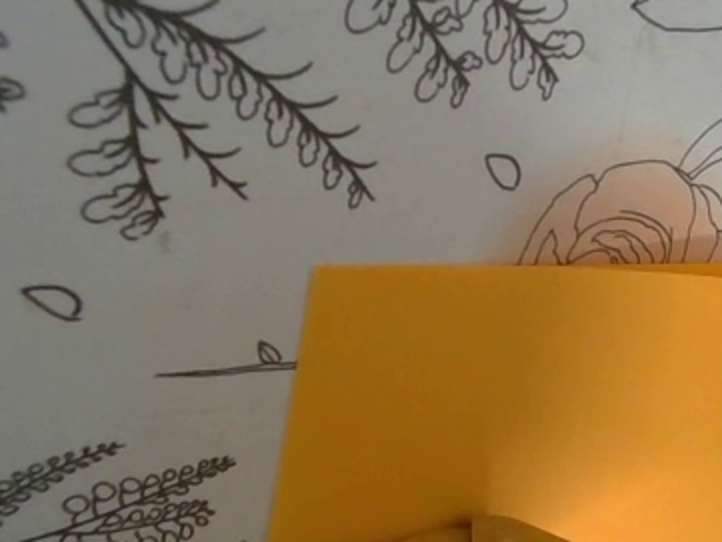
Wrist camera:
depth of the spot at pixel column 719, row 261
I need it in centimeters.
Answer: 8.8 cm.
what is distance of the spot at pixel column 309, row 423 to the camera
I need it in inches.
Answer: 2.9 in.
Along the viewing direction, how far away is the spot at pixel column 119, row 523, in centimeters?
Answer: 7.1 cm.
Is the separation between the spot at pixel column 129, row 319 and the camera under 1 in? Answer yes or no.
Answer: No.
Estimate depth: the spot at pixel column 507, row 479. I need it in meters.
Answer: 0.089 m.
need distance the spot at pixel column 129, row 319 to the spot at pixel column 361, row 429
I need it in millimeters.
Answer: 25 mm.
